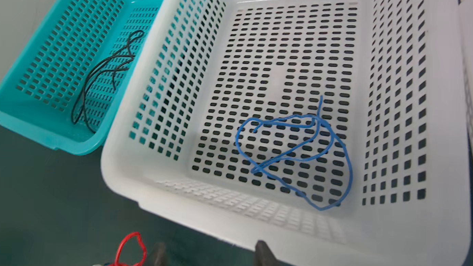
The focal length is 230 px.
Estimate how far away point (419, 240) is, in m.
0.128
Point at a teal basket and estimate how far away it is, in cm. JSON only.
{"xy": [107, 4], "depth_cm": 46.9}
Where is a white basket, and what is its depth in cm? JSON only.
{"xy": [298, 14], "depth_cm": 32.8}
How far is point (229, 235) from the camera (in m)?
0.156
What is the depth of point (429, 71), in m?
0.160
